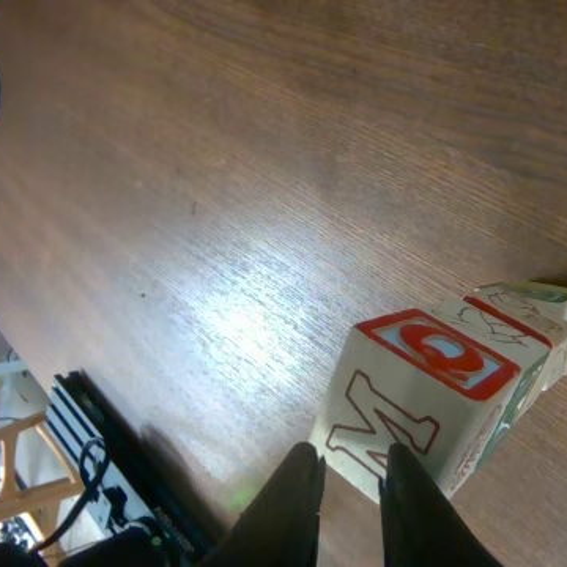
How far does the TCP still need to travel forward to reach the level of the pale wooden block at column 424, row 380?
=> 1.3cm.
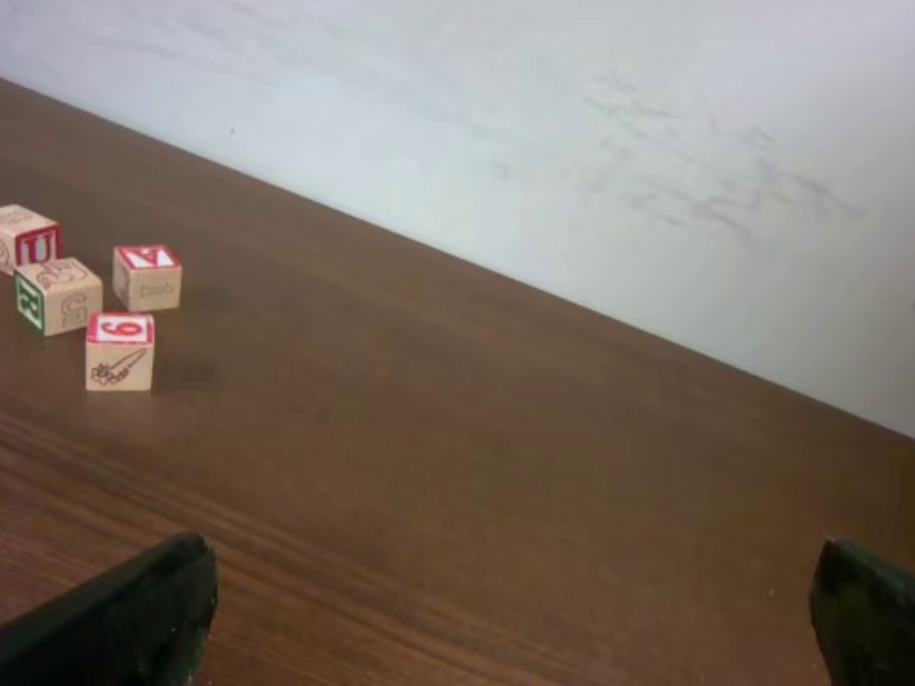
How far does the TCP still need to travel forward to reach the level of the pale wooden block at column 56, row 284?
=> 24.1cm.
